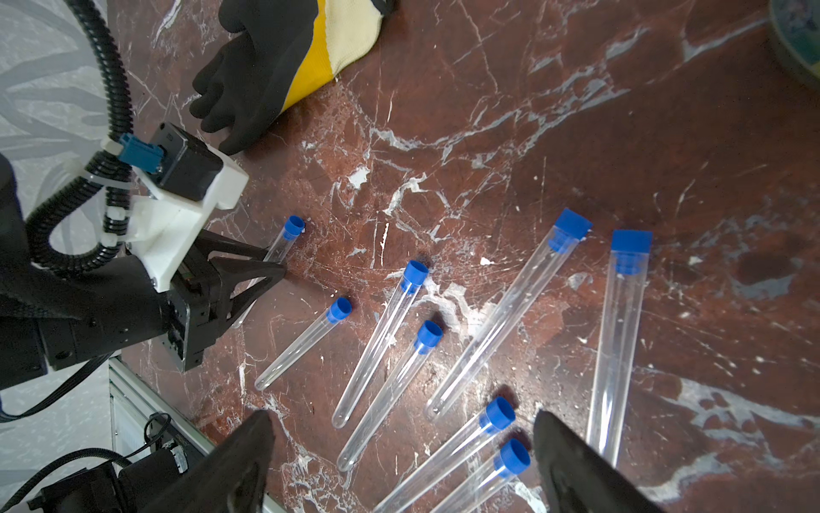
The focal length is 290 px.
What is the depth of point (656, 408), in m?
0.149
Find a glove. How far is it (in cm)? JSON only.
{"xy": [300, 39], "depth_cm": 22.7}
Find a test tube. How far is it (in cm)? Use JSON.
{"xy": [570, 228], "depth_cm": 15.0}
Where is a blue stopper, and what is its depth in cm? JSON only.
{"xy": [340, 308], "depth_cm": 23.8}
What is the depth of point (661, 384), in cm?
14.7
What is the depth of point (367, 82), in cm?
22.3
